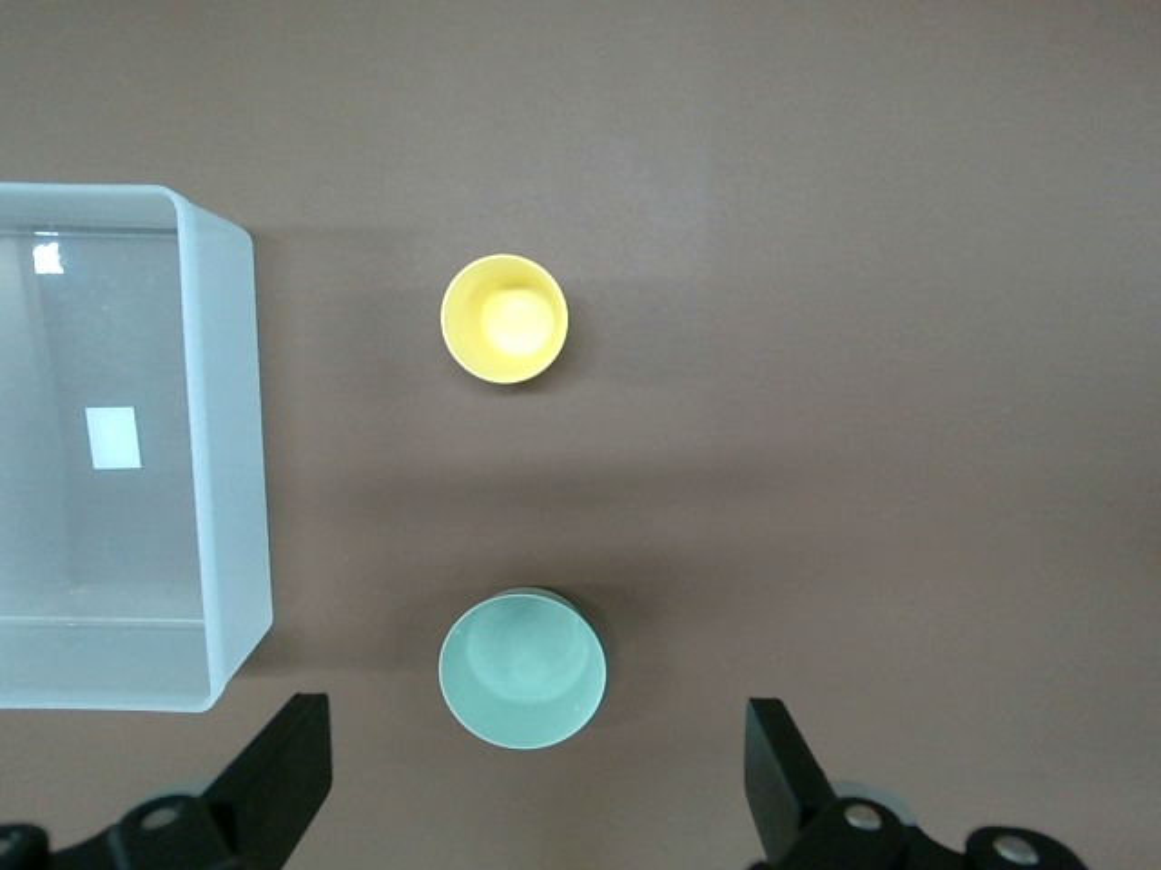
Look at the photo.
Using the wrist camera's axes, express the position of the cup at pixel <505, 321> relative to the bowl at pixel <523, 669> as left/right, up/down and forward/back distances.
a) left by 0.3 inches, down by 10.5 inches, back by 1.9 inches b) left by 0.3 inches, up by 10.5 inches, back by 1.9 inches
b)
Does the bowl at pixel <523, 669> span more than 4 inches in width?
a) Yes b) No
a)
